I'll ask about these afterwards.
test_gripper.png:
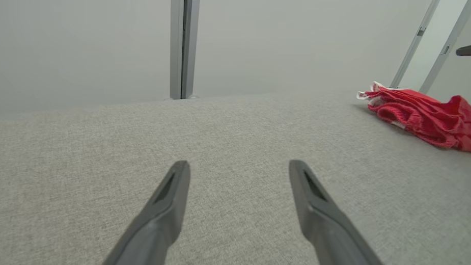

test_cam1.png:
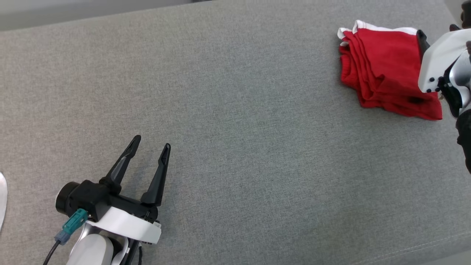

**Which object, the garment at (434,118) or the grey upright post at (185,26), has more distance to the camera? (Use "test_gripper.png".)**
The grey upright post.

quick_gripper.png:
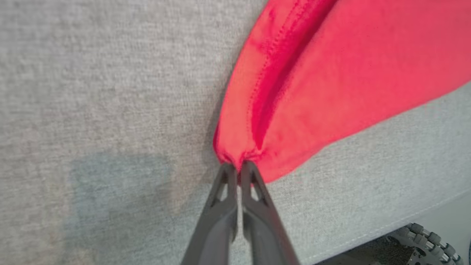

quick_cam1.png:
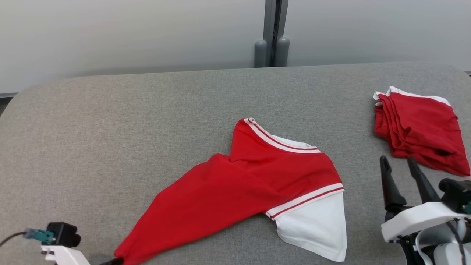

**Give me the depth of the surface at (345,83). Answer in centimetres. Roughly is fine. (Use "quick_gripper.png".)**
Roughly 15cm.

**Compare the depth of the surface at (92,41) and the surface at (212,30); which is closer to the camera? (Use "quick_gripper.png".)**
The surface at (92,41).

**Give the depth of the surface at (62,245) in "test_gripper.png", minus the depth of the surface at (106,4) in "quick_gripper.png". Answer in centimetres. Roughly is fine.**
3cm.

